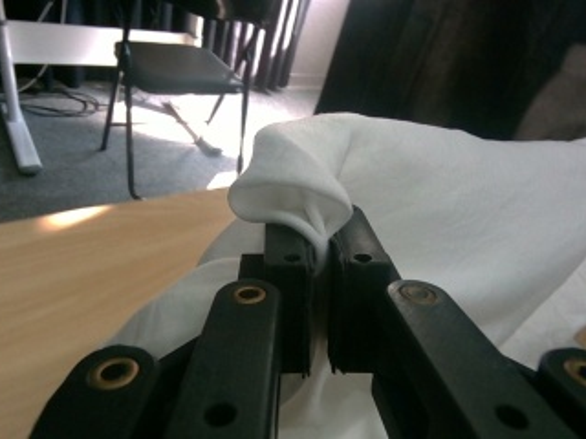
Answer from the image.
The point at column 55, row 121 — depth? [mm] 1653 mm.
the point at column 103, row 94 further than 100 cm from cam yes
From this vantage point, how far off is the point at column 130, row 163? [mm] About 1281 mm from the camera.
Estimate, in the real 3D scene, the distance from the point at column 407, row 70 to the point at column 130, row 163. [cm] 106.0 cm or so.
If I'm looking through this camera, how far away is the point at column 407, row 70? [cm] The point at column 407, row 70 sits about 151.5 cm away.
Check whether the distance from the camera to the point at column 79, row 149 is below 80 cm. no
